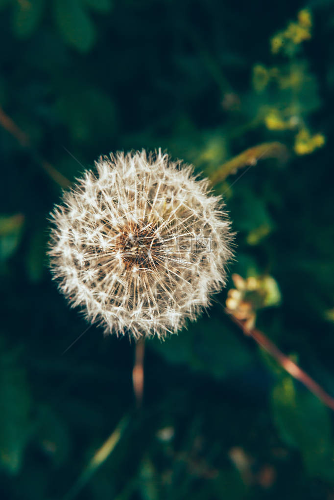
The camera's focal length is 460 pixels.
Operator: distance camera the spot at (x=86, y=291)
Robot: Somewhere near 11.3 cm.
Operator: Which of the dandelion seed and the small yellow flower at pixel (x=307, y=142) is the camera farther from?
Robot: The small yellow flower is further away.
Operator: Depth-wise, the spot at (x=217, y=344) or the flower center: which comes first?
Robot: I'd say the flower center.
